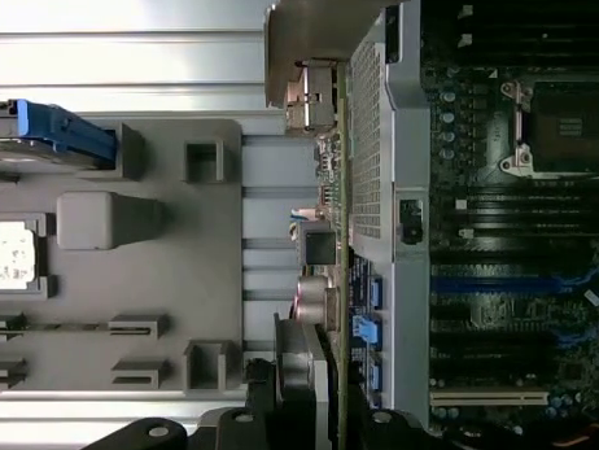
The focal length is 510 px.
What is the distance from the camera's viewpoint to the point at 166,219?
38.5 cm

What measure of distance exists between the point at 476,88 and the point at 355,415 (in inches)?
12.33

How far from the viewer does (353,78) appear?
340 mm

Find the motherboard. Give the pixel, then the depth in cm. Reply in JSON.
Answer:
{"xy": [562, 237], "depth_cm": 38.3}

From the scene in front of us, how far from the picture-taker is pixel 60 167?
1.179 ft

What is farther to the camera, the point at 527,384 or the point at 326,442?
the point at 527,384

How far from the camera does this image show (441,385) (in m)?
0.379

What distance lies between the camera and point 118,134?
0.343 m

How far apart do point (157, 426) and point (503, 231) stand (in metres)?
0.333

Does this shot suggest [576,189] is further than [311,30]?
Yes

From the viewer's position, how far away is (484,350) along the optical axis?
0.384m

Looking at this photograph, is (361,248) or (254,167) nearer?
(361,248)

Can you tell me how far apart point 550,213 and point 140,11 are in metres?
0.342

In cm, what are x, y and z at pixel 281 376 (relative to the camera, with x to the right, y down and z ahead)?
(-0.4, 3.7, 12.5)

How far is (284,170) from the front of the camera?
0.392 metres

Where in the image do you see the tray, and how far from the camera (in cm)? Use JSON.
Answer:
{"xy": [187, 302], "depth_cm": 38.7}

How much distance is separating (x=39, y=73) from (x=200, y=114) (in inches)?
5.07

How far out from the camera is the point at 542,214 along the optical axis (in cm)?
38.2

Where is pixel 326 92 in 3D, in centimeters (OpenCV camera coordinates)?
(0.6, -3.2, 12.6)

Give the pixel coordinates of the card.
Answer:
(340, 302)
